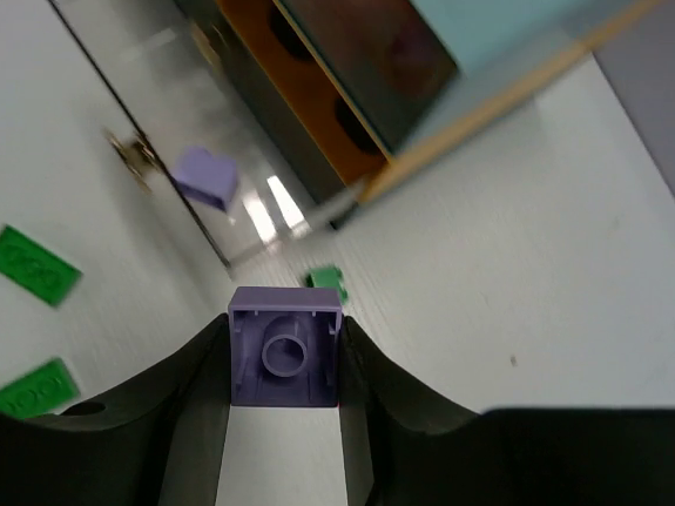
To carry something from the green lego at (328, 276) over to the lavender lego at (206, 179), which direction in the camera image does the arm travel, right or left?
left
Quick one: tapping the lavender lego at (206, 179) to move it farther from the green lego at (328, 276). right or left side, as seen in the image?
right
